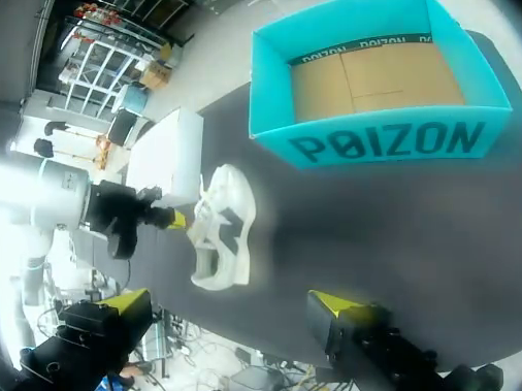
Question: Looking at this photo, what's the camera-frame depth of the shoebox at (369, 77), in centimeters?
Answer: It's 31.3 cm away.

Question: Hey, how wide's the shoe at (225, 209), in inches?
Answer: Best guess: 5.0 in.

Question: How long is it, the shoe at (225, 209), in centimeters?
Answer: It's 28.2 cm long.

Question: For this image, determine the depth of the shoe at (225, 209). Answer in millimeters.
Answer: I'd estimate 469 mm.

